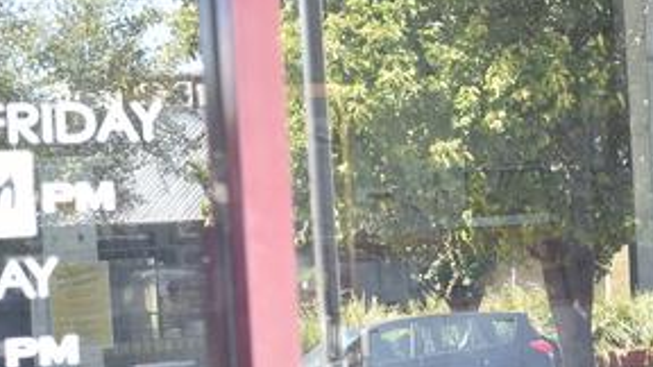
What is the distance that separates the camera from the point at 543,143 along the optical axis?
366 centimetres

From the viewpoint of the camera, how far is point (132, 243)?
88.1 inches

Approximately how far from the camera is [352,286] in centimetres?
317

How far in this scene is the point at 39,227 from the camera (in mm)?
2159

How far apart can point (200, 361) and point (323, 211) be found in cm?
81

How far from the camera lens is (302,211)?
9.23 ft

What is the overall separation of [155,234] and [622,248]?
68.2 inches

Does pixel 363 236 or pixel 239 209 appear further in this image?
pixel 363 236

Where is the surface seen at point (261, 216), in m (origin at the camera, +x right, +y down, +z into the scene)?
(-0.08, 0.04, 2.15)

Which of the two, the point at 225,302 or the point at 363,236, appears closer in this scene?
the point at 225,302

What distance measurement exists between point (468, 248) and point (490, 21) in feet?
1.64

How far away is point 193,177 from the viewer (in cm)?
219

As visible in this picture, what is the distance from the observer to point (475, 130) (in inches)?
139

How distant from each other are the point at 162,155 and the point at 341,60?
38.8 inches

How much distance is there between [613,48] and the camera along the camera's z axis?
3.74 m

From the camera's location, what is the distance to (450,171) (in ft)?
11.5

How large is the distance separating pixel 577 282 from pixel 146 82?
1.61 metres

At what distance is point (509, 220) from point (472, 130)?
8.7 inches

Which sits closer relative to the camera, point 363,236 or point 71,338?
point 71,338

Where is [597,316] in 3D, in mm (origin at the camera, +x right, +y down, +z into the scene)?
(588, 288, 3587)

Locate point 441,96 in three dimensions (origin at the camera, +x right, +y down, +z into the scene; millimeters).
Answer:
(241, -183, 3479)
